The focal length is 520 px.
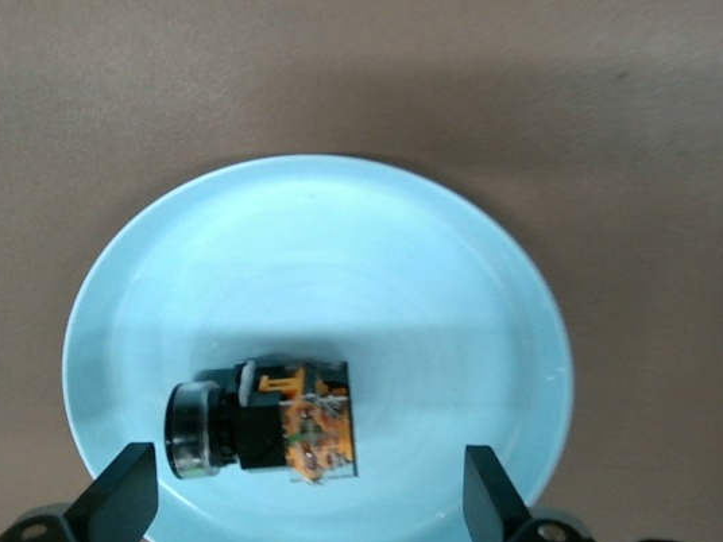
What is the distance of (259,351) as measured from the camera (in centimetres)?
20.2

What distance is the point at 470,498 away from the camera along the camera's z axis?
0.14 metres

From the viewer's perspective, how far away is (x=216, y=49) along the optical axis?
0.559ft

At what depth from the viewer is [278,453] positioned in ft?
0.60

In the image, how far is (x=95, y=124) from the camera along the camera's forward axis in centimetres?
17.7

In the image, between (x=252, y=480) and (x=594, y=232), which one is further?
(x=252, y=480)

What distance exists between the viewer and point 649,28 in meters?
0.17

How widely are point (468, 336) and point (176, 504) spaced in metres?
0.14

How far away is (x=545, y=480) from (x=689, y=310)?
0.09m

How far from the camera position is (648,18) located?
170 millimetres

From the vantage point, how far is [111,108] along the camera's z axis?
0.17m

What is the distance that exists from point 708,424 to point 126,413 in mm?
238

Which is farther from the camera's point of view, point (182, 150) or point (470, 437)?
point (470, 437)

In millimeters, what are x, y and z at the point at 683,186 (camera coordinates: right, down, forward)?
(113, -30, 187)

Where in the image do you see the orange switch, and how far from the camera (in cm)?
(269,422), 17.9 cm

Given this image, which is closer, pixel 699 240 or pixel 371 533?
pixel 699 240

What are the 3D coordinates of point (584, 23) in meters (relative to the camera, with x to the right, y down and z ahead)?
(0.072, -0.080, 0.170)
